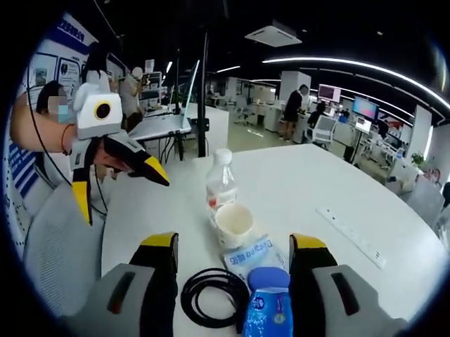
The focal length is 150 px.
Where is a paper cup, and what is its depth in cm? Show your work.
Position in the image: (233, 217)
Edge pixels: (216, 229), (253, 222)
Size in the image = √((253 - 216)² + (229 - 222)²) = 38 px
Real size ≈ 6.4 cm
Depth = focal length · real size / size in the image = 150 · 6.4 / 38 = 25.3 cm
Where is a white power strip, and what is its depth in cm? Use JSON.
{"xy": [336, 224], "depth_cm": 32.7}
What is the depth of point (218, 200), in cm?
27.3
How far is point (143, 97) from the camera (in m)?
3.443
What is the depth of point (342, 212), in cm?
36.8
